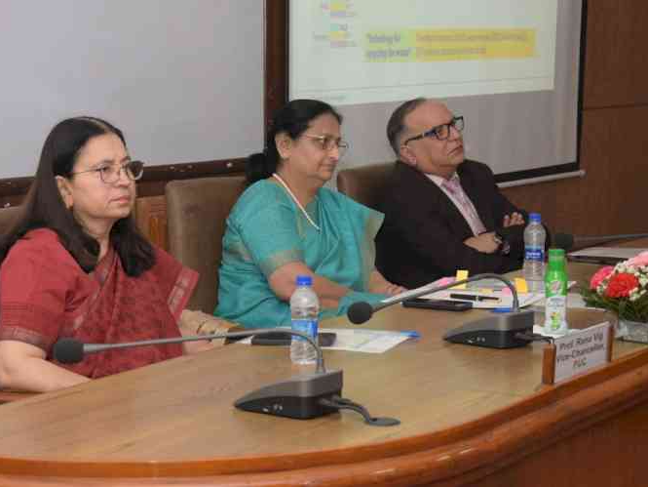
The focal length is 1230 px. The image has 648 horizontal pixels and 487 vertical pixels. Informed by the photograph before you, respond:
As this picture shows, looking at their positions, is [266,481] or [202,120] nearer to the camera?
[266,481]

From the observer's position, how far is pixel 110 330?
9.28 feet

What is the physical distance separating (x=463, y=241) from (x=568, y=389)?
2081 millimetres

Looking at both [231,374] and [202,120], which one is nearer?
[231,374]

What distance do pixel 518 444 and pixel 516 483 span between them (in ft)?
0.33

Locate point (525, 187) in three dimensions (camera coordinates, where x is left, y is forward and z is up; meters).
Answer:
(-0.97, 5.96, 0.27)

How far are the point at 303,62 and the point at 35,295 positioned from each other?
1970 millimetres

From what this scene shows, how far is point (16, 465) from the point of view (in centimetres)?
178

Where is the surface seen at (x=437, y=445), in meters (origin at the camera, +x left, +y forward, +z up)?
(-0.18, 1.93, -0.32)

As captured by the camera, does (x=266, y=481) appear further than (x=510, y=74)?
No

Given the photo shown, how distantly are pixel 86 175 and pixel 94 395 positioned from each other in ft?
2.63

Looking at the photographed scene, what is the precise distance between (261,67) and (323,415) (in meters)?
2.39

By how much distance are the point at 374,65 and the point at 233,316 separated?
4.87ft

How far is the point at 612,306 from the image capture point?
2.70m

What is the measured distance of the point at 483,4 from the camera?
5.36 metres

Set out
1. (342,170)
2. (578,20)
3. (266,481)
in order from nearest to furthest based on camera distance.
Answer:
1. (266,481)
2. (342,170)
3. (578,20)

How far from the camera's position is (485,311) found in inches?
119

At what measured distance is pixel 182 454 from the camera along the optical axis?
1.82m

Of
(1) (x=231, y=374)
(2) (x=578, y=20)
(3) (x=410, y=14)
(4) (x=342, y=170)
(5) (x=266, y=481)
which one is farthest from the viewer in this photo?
(2) (x=578, y=20)

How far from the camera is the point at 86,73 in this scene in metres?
3.58

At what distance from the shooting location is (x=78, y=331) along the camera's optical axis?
2.77 m

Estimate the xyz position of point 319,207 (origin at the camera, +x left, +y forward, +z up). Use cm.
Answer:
(2, 382, 11)

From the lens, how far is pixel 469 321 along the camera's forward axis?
2868 mm
